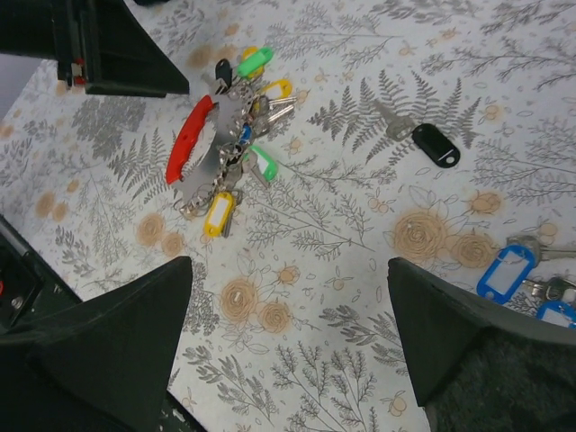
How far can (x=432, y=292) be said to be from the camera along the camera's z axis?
102mm

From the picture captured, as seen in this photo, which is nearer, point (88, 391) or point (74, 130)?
point (88, 391)

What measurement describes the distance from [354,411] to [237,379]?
104 mm

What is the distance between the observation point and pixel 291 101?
378 mm

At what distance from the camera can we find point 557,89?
277 millimetres

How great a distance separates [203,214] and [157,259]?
72mm

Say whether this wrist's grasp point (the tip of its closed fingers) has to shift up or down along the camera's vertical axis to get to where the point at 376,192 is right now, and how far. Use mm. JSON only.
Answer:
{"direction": "up", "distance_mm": 43}

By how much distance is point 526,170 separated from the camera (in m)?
0.268

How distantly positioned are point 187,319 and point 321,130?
0.751ft

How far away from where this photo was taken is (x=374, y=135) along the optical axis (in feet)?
1.074

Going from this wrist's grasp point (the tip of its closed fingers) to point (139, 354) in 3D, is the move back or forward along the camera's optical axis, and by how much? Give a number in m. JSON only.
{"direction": "back", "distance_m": 0.052}

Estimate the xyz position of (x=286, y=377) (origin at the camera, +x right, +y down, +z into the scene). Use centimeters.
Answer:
(-0.4, 13.1, 29.1)

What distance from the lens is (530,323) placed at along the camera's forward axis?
0.080 meters

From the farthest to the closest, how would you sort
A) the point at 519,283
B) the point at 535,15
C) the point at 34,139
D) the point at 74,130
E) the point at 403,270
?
1. the point at 34,139
2. the point at 74,130
3. the point at 535,15
4. the point at 519,283
5. the point at 403,270

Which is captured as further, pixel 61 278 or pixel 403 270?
pixel 61 278

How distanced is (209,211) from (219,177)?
4.0 centimetres

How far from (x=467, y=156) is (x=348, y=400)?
21.7 cm

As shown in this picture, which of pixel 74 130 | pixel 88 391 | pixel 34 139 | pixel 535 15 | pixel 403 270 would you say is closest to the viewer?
pixel 88 391

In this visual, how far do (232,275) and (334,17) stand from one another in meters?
0.304

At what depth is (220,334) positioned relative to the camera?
0.327 m

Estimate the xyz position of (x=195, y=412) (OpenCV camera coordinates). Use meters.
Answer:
(-0.086, 0.172, 0.313)

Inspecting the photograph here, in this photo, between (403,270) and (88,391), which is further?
(403,270)

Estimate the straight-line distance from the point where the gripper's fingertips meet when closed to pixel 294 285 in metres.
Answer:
0.168

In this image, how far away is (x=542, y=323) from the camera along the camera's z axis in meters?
0.081

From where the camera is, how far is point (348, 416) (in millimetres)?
264

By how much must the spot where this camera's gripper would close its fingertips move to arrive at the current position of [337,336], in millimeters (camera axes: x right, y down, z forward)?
(38, 76, 136)

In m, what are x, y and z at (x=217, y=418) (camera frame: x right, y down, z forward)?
(-0.064, 0.172, 0.303)
